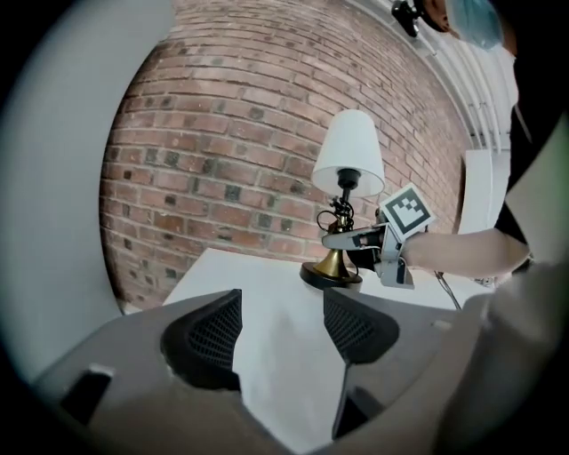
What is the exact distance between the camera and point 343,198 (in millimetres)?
268

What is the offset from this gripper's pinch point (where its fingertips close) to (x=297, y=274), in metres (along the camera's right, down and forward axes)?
(0.029, 0.081, 0.253)

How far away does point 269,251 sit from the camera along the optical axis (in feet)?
1.335

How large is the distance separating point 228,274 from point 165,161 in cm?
36.0

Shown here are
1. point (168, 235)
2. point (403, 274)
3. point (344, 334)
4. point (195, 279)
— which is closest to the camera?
point (344, 334)

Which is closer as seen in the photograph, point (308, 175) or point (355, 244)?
point (355, 244)

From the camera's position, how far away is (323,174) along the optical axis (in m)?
0.277

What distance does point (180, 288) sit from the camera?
0.188m

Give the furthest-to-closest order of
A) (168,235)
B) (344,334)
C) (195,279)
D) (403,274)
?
(168,235) > (195,279) > (403,274) > (344,334)

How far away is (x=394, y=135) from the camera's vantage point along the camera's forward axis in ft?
1.334

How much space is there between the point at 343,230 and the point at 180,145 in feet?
1.558

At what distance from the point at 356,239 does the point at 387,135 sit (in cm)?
52.3

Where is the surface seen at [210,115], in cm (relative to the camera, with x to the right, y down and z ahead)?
(-20.5, -30.7, 28.3)

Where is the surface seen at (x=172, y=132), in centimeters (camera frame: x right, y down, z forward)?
(-32.0, -26.7, 26.9)

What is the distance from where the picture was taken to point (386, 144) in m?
0.407

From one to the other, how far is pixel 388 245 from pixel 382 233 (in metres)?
0.023

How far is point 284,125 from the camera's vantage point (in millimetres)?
331

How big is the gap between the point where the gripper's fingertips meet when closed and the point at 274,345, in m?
0.117

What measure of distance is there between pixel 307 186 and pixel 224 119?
1.000 feet

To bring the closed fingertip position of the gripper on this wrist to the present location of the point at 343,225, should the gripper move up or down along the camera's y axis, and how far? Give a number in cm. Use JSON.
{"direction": "up", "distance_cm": 5.5}

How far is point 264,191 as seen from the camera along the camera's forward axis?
1.195 feet

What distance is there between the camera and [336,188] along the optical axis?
0.319 meters

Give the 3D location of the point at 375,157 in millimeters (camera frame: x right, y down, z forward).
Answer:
(174, -131, 211)

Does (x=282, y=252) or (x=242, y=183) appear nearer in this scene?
(x=242, y=183)

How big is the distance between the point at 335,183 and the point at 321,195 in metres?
0.099

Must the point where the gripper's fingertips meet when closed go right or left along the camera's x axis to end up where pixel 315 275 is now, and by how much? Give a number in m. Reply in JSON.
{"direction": "right", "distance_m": 0.047}

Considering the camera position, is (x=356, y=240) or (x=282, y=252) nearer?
(x=356, y=240)
